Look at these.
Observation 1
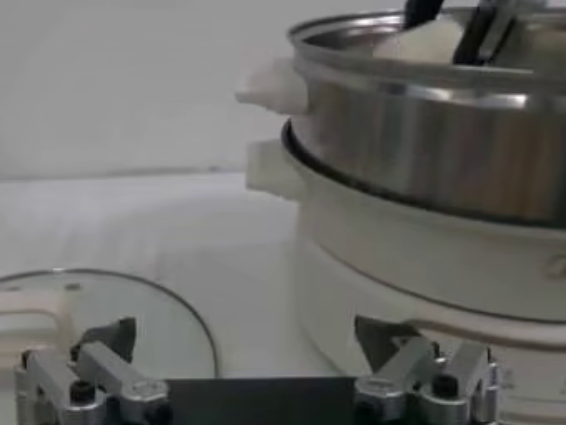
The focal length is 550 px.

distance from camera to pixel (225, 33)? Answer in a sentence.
Relative to the camera, pixel (225, 33) sits at a depth of 0.691 metres.

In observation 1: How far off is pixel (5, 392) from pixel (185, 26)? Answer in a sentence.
The direct distance between pixel (185, 26) and pixel (5, 392) works out to 0.483 metres.

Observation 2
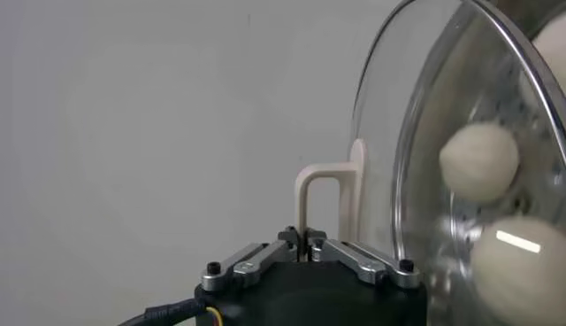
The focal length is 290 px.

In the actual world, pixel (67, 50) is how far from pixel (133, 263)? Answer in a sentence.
The real-world distance between pixel (67, 50) and pixel (133, 263) is approximately 0.426 metres.

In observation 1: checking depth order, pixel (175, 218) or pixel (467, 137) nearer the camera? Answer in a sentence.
Comparing how far pixel (175, 218) and pixel (467, 137) are from the camera, the nearer is pixel (467, 137).

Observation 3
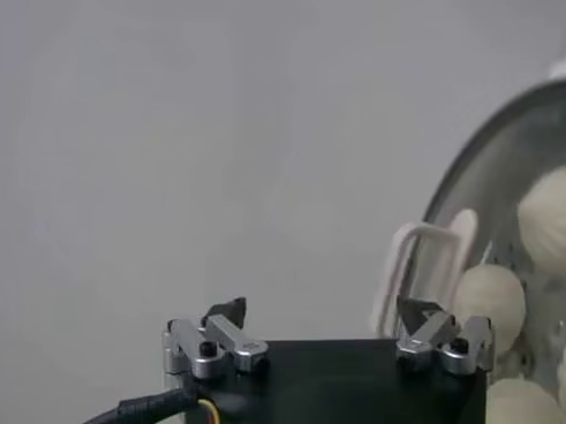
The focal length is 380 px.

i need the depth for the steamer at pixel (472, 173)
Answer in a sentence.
In camera coordinates, the steamer at pixel (472, 173) has a depth of 0.336 metres.

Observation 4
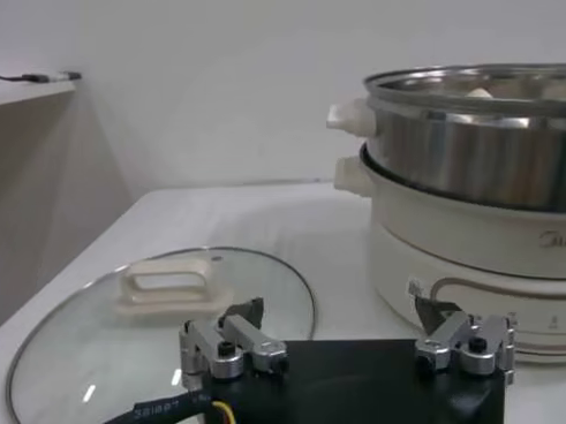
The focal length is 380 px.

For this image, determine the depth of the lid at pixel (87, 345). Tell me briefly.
The lid at pixel (87, 345) sits 0.401 metres from the camera.

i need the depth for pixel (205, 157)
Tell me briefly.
Pixel (205, 157) sits 0.776 metres from the camera.

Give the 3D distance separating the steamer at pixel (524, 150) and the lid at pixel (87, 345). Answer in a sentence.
Measured in 3D, the distance from the steamer at pixel (524, 150) to the lid at pixel (87, 345) is 0.431 metres.

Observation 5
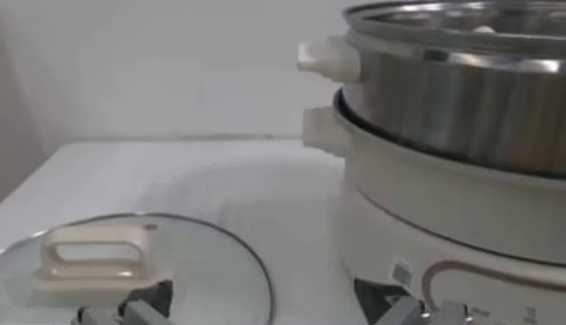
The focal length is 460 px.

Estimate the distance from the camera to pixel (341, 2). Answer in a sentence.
From the look of it, pixel (341, 2) is 0.687 metres from the camera.

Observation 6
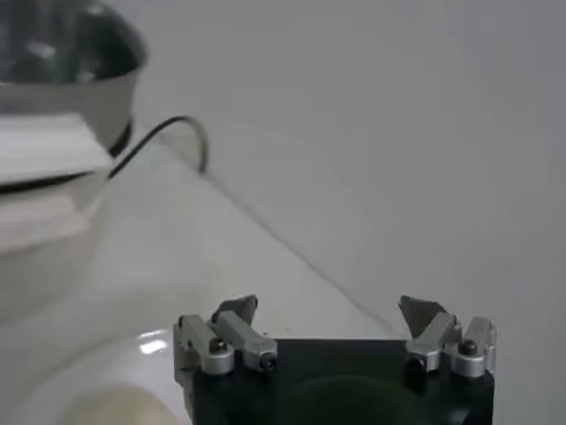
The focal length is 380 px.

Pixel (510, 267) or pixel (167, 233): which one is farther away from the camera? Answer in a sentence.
As for pixel (510, 267) and pixel (167, 233), the farther away is pixel (167, 233).

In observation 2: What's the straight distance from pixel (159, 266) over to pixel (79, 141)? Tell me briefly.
Going straight from pixel (159, 266) to pixel (79, 141) covers 0.290 metres.

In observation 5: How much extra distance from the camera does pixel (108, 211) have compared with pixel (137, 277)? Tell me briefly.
Depth-wise, pixel (108, 211) exceeds pixel (137, 277) by 0.171 metres.

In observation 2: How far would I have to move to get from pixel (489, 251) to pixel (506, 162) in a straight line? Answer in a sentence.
The segment joining pixel (489, 251) and pixel (506, 162) has a length of 0.089 metres.

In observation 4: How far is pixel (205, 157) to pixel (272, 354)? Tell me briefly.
From pixel (205, 157) to pixel (272, 354) it is 0.666 metres.

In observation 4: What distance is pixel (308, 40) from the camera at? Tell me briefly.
Along the camera's viewing axis, pixel (308, 40) is 0.664 metres out.

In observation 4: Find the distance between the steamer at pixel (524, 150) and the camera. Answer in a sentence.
Relative to the camera, the steamer at pixel (524, 150) sits at a depth of 0.238 metres.

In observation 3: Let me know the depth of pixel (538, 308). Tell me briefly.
The distance between the lens and pixel (538, 308) is 0.293 metres.

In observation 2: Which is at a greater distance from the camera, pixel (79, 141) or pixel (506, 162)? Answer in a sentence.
Between pixel (79, 141) and pixel (506, 162), the more distant from the lens is pixel (79, 141).

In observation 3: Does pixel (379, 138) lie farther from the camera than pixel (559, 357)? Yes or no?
yes

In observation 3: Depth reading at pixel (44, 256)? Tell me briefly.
Pixel (44, 256) lies at roughly 0.602 metres from the camera.

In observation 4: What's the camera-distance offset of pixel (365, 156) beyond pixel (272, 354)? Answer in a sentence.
The camera's distance to pixel (365, 156) is greater than its distance to pixel (272, 354) by 0.237 metres.

